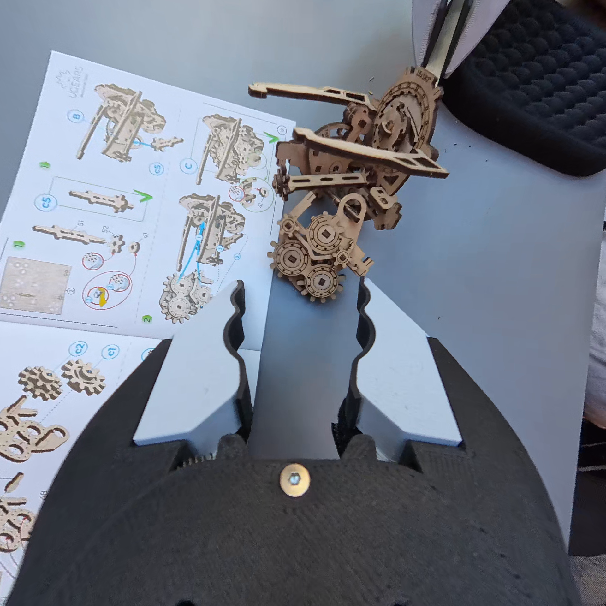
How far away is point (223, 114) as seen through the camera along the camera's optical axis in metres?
0.162

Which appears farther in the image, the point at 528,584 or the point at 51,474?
the point at 51,474

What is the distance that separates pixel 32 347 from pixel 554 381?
1.134ft

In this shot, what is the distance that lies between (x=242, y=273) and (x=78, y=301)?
0.087 m

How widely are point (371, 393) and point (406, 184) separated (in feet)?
0.565

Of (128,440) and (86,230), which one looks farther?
(86,230)

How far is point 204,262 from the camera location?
15.2 centimetres

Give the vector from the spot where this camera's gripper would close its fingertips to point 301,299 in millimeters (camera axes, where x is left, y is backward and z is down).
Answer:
(0, -11, 12)

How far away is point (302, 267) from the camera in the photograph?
0.482 ft

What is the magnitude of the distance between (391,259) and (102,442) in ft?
0.575

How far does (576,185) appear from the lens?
22.3 cm

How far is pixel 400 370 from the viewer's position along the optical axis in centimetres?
7.8

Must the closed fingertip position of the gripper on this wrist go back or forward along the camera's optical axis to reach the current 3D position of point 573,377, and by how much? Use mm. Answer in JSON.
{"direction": "forward", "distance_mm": 53}

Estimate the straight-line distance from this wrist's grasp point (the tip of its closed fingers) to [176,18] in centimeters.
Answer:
18.4

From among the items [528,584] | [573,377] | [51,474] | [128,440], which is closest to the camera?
[528,584]

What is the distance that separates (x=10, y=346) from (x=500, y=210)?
327 millimetres

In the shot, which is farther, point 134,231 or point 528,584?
point 134,231

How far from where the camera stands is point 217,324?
9.8 centimetres

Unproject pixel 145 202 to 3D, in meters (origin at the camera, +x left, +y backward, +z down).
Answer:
(0.092, -0.148, -0.059)

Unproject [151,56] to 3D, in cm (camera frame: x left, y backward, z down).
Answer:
(9.3, -15.6, -15.1)

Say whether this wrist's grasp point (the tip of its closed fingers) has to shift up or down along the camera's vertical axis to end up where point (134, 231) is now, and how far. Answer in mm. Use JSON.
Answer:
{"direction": "up", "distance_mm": 27}

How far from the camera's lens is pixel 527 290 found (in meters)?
0.203

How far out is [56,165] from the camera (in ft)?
0.460

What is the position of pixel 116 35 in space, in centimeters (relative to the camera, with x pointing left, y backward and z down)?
(11.2, -15.3, -16.1)

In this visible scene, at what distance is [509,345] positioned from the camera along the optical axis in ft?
0.640

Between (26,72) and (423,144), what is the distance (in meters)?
0.219

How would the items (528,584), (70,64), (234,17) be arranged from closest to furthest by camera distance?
1. (528,584)
2. (70,64)
3. (234,17)
